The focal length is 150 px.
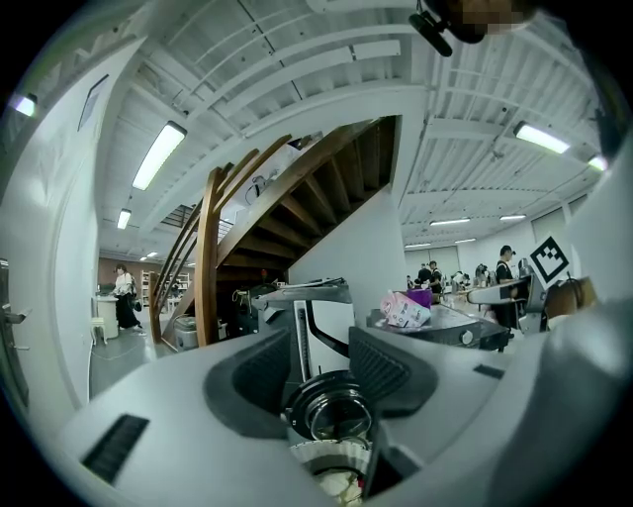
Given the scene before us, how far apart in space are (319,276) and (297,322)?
4.410 ft

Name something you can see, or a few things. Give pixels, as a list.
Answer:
- basket [330,457]

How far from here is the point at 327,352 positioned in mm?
805

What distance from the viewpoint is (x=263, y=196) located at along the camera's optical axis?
1145 millimetres

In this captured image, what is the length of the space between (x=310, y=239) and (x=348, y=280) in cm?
84.0

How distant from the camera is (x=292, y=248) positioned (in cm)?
218.0

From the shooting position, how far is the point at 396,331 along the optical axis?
627mm

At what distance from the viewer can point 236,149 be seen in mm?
1129

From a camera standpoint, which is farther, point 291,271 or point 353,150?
point 291,271

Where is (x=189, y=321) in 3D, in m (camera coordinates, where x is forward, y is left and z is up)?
(1.237, 1.362, -0.722)

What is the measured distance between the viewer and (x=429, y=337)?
53.9cm

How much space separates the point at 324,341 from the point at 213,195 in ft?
5.265

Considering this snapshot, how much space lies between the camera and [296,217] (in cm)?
146.1

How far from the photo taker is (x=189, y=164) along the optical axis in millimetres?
1382

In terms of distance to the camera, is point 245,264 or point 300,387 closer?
point 300,387

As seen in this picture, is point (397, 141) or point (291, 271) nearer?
point (397, 141)

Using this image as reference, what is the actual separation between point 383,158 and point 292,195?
1241mm

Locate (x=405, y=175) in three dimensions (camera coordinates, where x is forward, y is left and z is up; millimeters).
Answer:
(1602, -1137, 1005)
